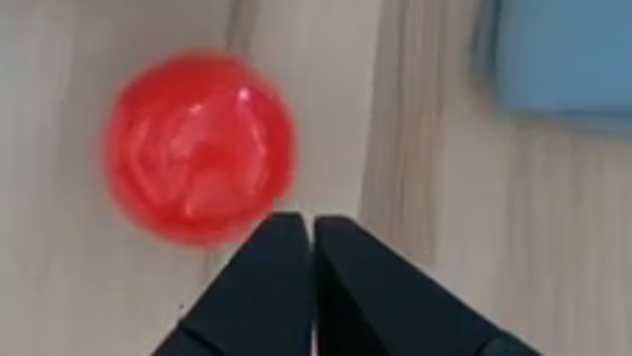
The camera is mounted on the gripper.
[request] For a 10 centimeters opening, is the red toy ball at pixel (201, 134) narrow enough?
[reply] Yes.
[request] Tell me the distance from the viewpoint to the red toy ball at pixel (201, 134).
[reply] 23.9 centimeters.
